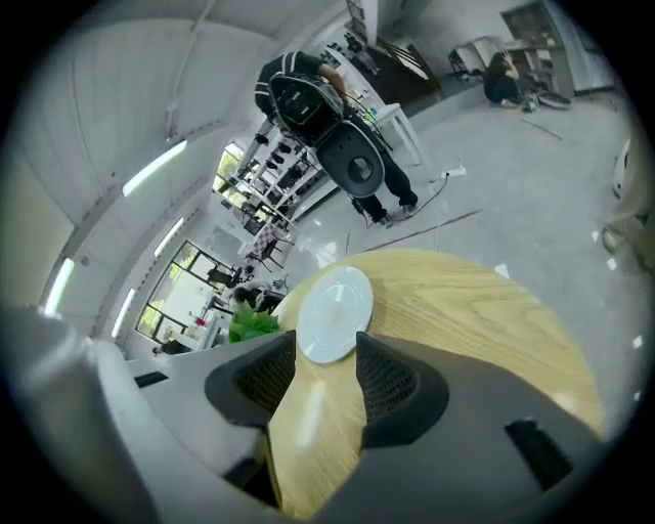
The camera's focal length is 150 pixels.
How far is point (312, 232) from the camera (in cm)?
256.1
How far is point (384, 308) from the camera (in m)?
0.178
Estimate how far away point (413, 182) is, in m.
1.376
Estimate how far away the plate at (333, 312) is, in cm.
22.4
